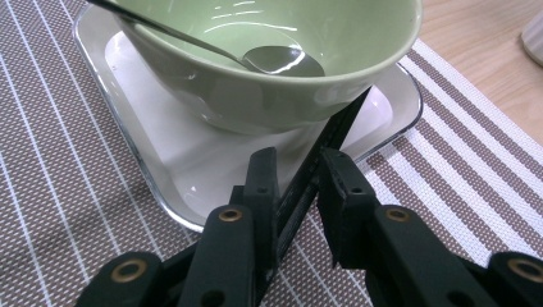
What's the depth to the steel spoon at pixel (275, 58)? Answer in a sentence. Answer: I'd say 146 millimeters.
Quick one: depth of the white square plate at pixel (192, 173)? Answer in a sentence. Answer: The camera is 130 millimeters from the white square plate at pixel (192, 173).
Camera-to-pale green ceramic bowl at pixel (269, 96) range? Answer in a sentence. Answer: It's about 84 millimeters away.
